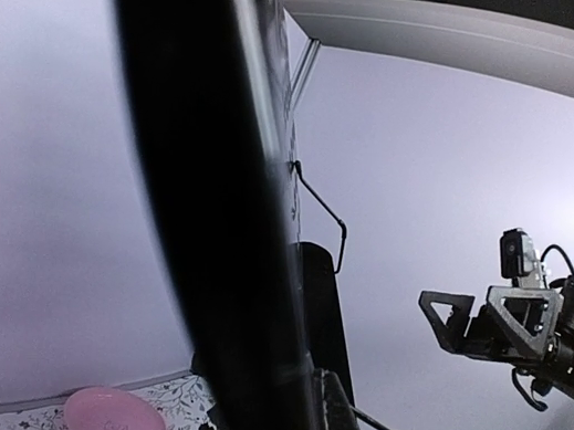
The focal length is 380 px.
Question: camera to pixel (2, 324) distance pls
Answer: 489 mm

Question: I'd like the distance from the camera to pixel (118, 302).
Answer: 697 mm

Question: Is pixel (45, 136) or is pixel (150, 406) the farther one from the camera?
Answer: pixel (150, 406)

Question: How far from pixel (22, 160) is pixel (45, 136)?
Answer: 52 mm

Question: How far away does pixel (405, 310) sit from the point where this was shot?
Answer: 749 mm

